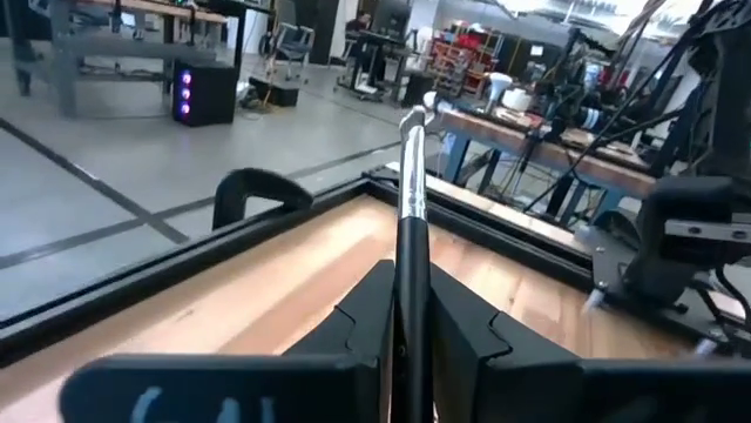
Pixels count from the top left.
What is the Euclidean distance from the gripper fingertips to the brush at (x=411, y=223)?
1.8 centimeters.

